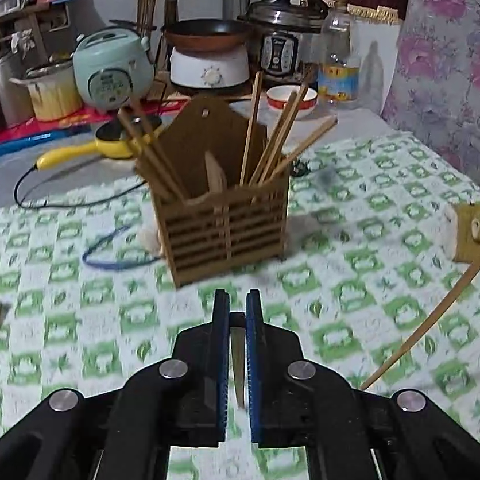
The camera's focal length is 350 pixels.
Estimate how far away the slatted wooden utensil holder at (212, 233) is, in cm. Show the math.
True span ~ 20.0 cm
Edge pixels: (191, 100), (244, 265)
Span in pixels = sqrt((244 - 191)**2 + (265 - 100)**2) = 173 px
Distance = focal length * true span / span in pixels = 350 * 20.0 / 173 = 40.5 cm
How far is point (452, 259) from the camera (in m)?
0.41
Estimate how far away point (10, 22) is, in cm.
150.7
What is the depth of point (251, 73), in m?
0.98
